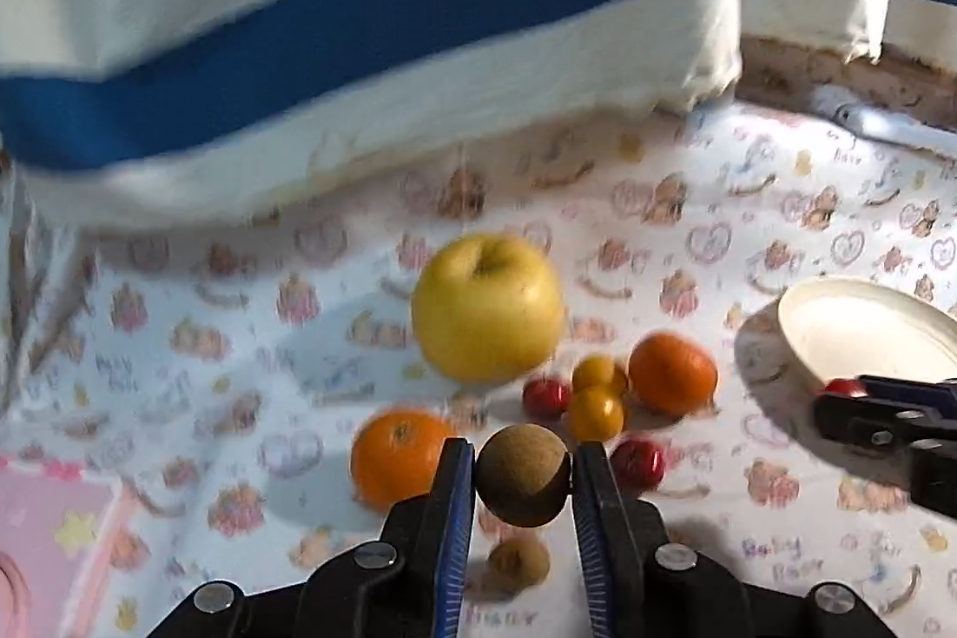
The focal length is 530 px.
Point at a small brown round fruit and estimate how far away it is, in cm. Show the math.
Location: (521, 464)
Edges: (522, 424), (522, 527)
Size in the image = 527 - 424 = 103 px
Physical size ≈ 2.3 cm
Depth = focal length · physical size / size in the image = 530 · 2.3 / 103 = 11.8 cm
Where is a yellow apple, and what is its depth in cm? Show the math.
Location: (487, 299)
Edges: (412, 308), (564, 308)
Size in the image = 564 - 412 = 152 px
Physical size ≈ 8.1 cm
Depth = focal length · physical size / size in the image = 530 · 8.1 / 152 = 28.2 cm
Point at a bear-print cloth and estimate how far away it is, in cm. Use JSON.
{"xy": [217, 369], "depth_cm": 31.9}
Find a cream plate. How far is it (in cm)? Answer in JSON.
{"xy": [845, 327], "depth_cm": 34.7}
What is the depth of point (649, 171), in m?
0.321
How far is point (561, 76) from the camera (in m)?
0.228
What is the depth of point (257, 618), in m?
0.063
